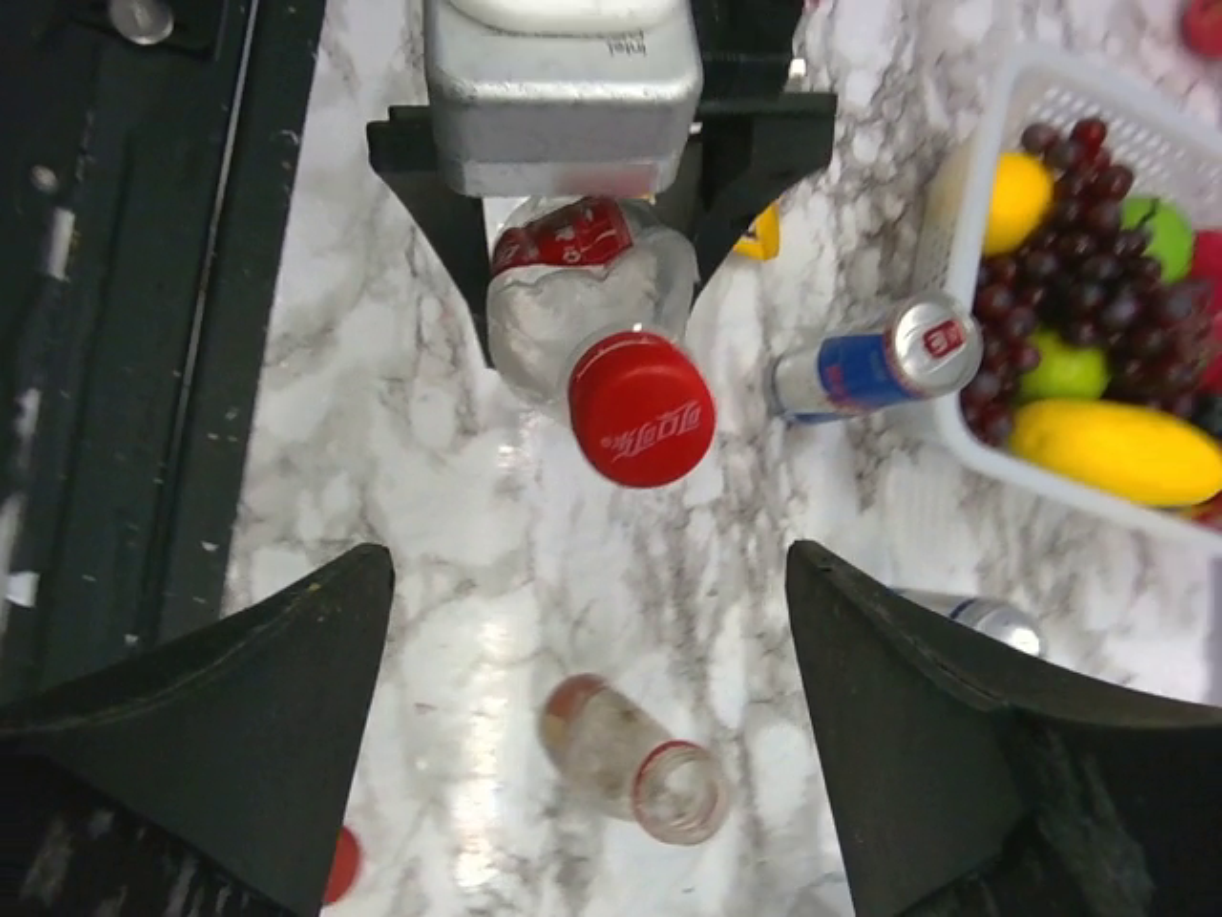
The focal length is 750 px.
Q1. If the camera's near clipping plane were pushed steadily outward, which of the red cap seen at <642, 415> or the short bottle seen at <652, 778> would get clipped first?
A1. the red cap

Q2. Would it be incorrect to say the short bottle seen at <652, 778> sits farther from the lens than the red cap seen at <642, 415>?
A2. no

